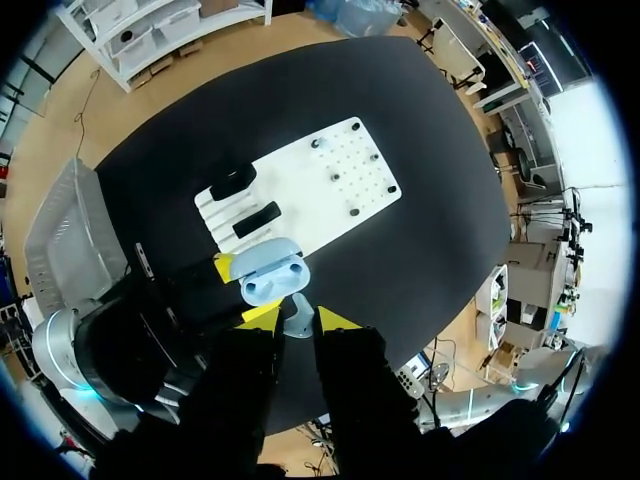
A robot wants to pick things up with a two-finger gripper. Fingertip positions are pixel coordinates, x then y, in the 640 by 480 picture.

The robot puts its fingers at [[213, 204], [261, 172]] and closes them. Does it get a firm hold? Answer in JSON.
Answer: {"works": true}

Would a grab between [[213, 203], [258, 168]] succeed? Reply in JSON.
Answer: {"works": true}

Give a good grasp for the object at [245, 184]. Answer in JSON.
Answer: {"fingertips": [[227, 171], [244, 199]]}

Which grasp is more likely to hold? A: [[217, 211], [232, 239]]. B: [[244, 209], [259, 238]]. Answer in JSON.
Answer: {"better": "B", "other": "slips"}

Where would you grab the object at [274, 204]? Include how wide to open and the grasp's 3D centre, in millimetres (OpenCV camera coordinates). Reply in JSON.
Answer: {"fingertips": [[250, 207], [264, 234]], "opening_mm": 42, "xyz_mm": [-68, -17, 285]}

